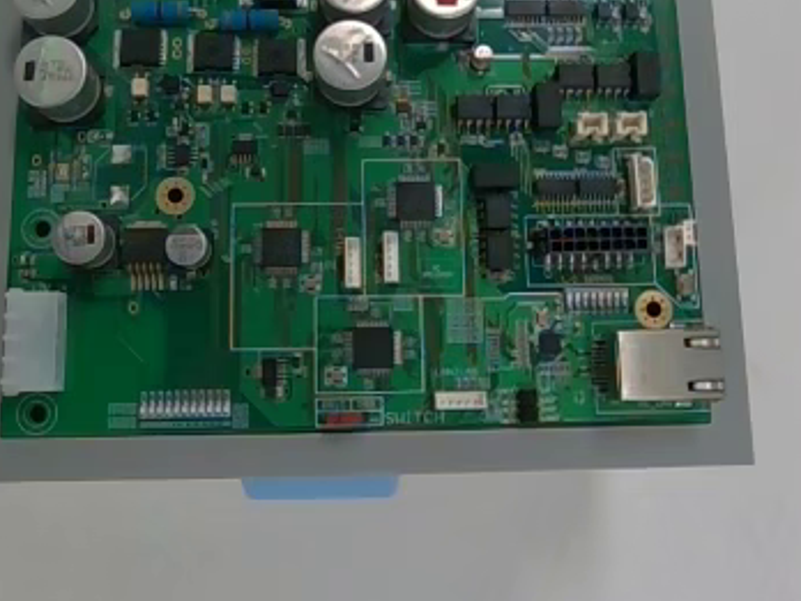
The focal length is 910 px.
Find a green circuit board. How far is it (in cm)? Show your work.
Pixel: (417, 254)
Edge pixels: (15, 170), (687, 154)
Apparent span = √((687 - 15)² + (170 - 154)²) = 672 px
Real span ≈ 16.7 cm
Distance from the camera = focal length × real span / apparent span = 910 × 16.7 / 672 = 22.6 cm
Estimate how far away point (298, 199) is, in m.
0.223
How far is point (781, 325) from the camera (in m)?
0.370
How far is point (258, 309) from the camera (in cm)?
21.7
